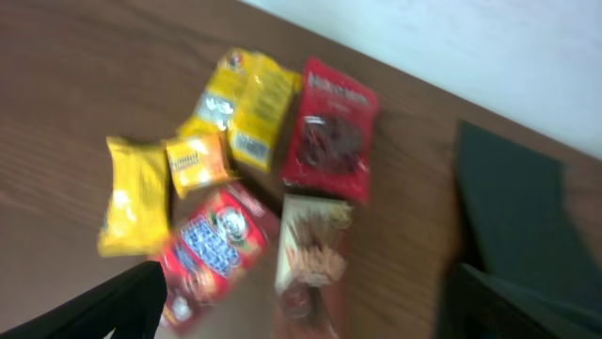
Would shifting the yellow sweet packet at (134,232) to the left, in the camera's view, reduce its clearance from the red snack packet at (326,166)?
no
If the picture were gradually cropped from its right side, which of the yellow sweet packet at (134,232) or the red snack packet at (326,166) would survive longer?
the yellow sweet packet
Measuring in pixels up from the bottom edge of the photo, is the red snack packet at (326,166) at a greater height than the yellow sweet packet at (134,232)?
yes
